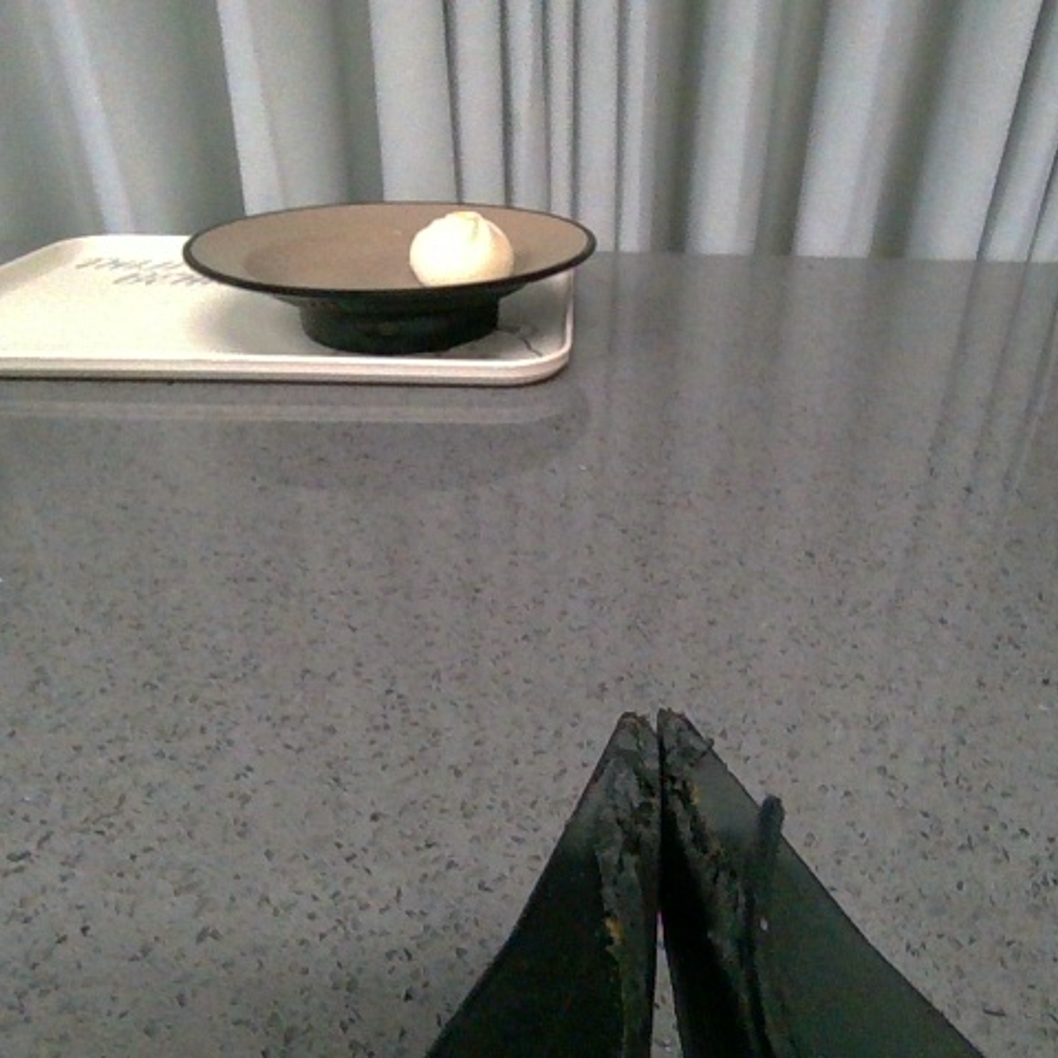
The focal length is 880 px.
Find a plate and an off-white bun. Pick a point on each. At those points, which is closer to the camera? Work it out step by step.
Plate: pixel (327, 258), depth ≈ 53.2 cm
Off-white bun: pixel (459, 247), depth ≈ 47.4 cm
Compare the depths: 47.4 < 53.2
Answer: off-white bun
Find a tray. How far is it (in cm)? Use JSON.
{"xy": [102, 307], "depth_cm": 54.2}
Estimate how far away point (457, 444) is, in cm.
37.7
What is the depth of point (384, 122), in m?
0.668
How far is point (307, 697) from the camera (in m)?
0.233
